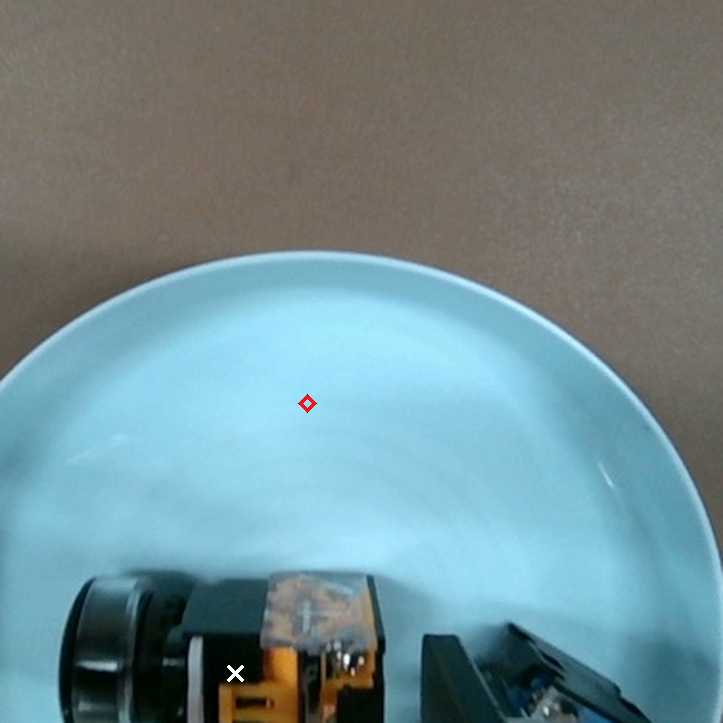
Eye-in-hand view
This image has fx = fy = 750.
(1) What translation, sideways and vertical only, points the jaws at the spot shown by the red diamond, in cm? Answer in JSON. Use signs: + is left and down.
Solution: {"left_cm": -2.2, "down_cm": -5.4}
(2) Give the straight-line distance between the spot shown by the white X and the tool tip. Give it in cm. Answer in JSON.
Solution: {"result_cm": 1.8}
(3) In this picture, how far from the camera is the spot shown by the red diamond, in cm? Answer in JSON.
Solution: {"result_cm": 17.2}
